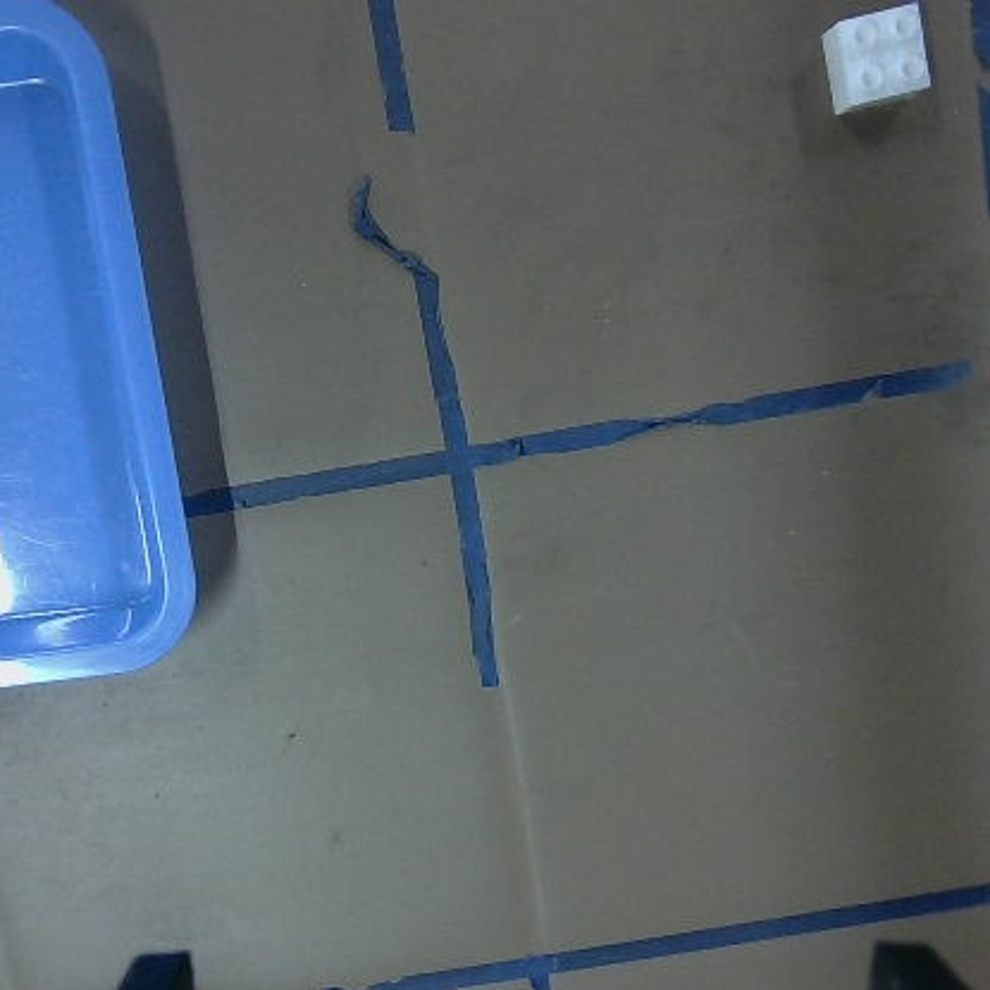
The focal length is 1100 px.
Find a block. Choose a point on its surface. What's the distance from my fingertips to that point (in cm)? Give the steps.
Where the fingertips would meet: at (528, 979), depth ≈ 16.0 cm
Block: at (876, 53), depth ≈ 42.4 cm
Forward = object depth − fingertip depth = 42.4 − 16.0 = 26.4 cm
Right of the fingertips ≈ 15.2 cm
Down from the fingertips ≈ -25.7 cm
Distance = √(forward² + right² + down²) = √(26.4² + 15.2² + (-25.7)²) = 39.9 cm
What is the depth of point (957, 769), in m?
0.50
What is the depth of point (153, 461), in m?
0.44
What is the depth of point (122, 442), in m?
0.47
